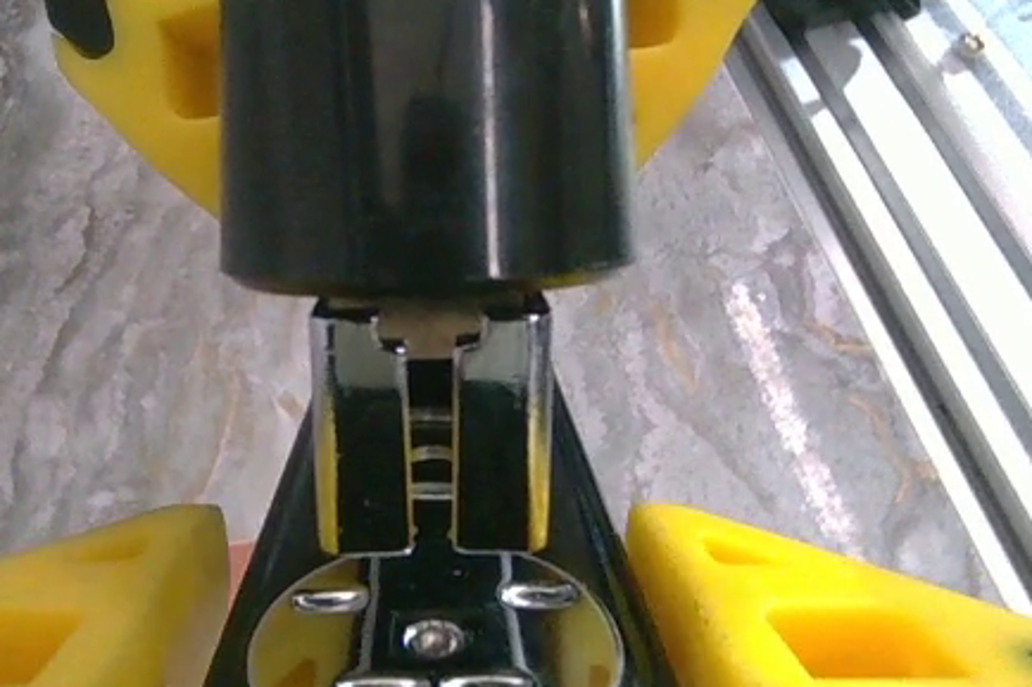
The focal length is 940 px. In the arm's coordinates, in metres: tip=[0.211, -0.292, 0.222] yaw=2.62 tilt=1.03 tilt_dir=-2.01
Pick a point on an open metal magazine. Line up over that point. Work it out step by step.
Open metal magazine: at (431, 424)
Going straight down, the gripper lands at: (424, 561)
Gap right in the picture ≈ 0.004 m
Gap up in the picture ≈ 0.005 m
Picture right, in the arm's axes = (cos(yaw), sin(yaw)) = (cos(2.62), sin(2.62)) = (-0.867, 0.498)
Picture up, in the arm's axes = (-sin(yaw), cos(yaw)) = (-0.498, -0.867)
Move = gap right · picture right + gap up · picture up = 0.004 · (-0.867, 0.498) + 0.005 · (-0.498, -0.867) = (-0.006, -0.002) m
Goal = tip + move = (0.211, -0.292) + (-0.006, -0.002) = (0.205, -0.294) m
Distance to move = √((-0.006)² + (-0.002)²) = 0.006 m
Already lined up (within 0.02 m)? 0.006 < 0.02, so yes
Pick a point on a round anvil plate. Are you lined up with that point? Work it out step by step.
Round anvil plate: at (436, 673)
Going straight down, the gripper lands at: (424, 561)
Gap right in the picture ≈ 0.004 m
Gap up in the picture ≈ -0.013 m
Picture right, in the arm's axes = (cos(yaw), sin(yaw)) = (cos(2.62), sin(2.62)) = (-0.867, 0.498)
Picture up, in the arm's axes = (-sin(yaw), cos(yaw)) = (-0.498, -0.867)
Move = gap right · picture right + gap up · picture up = 0.004 · (-0.867, 0.498) + (-0.013) · (-0.498, -0.867) = (0.003, 0.013) m
Goal = tip + move = (0.211, -0.292) + (0.003, 0.013) = (0.214, -0.279) m
Distance to move = √(0.003² + 0.013²) = 0.013 m
Lined up (within 0.02 m)? 0.013 < 0.02, so yes
